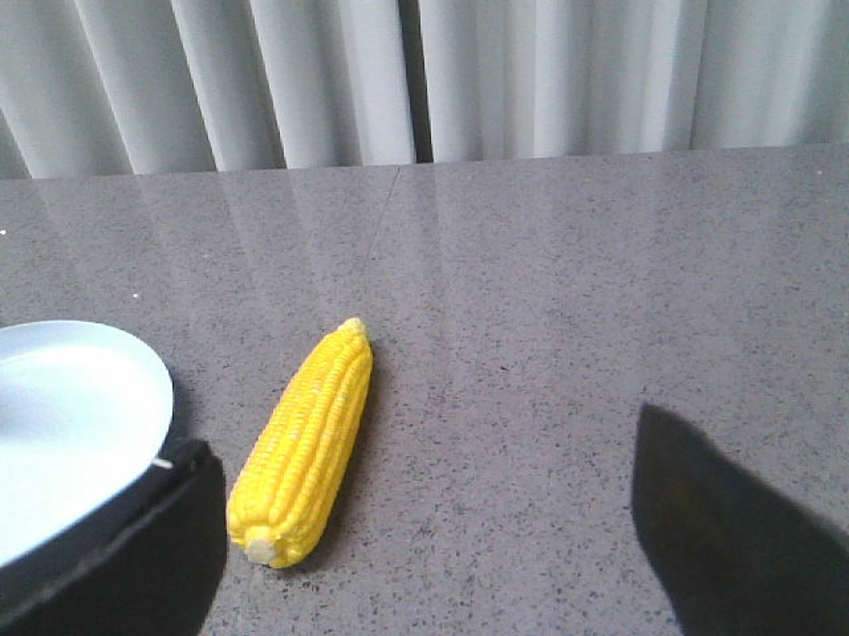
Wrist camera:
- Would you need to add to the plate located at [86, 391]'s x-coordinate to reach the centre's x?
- yes
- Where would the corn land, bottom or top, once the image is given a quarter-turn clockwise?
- top
